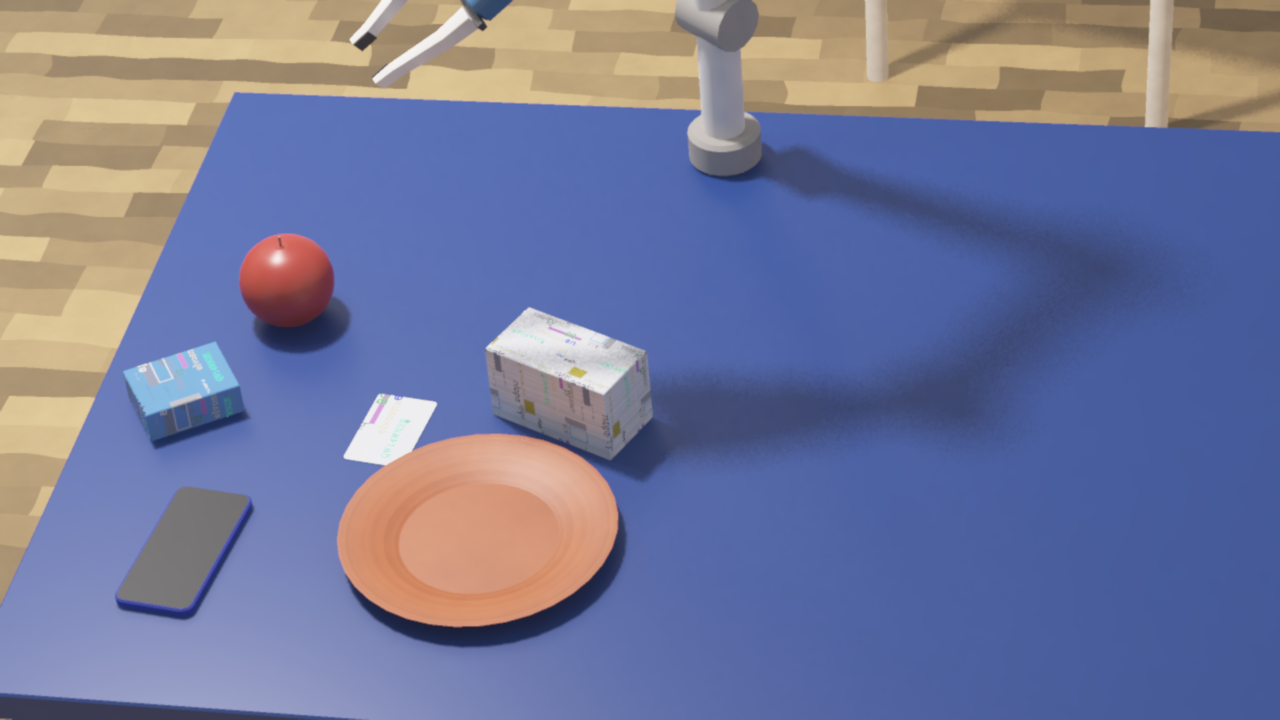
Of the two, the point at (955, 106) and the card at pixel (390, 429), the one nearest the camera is the card at pixel (390, 429).
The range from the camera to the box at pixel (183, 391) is 2.63 meters.
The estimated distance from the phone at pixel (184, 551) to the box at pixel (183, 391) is 0.18 meters.
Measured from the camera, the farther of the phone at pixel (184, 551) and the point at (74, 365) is the point at (74, 365).
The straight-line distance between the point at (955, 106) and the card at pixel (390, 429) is 1.55 meters.
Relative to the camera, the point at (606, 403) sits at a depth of 2.53 meters.
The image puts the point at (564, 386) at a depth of 2.55 meters.
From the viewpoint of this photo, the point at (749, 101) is 4.03 meters away.
